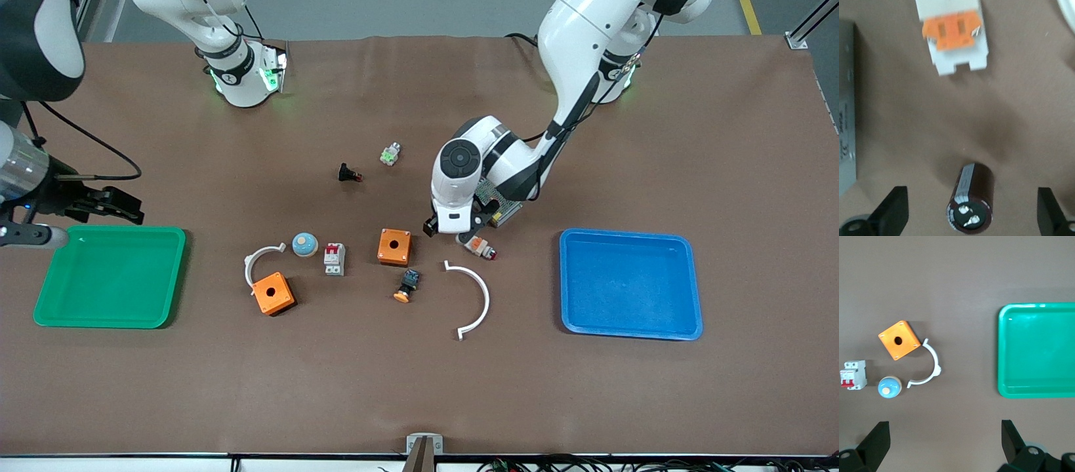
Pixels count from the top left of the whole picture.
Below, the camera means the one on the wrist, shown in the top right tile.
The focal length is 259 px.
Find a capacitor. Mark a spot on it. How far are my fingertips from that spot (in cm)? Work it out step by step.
Where the fingertips would meet: at (972, 205), depth ~ 16.4 cm
Capacitor: at (970, 197), depth ~ 15.9 cm
Ahead = object depth - fingertip depth = 15.9 - 16.4 = -0.5 cm
Right of the fingertips ~ -0.1 cm
Down from the fingertips ~ -0.7 cm
Straight-line distance = sqrt(ahead**2 + right**2 + down**2) = sqrt((-0.5)**2 + (-0.1)**2 + (-0.7)**2) = 0.9 cm
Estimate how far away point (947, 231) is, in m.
0.218
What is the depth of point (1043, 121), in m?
0.191
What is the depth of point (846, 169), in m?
0.193
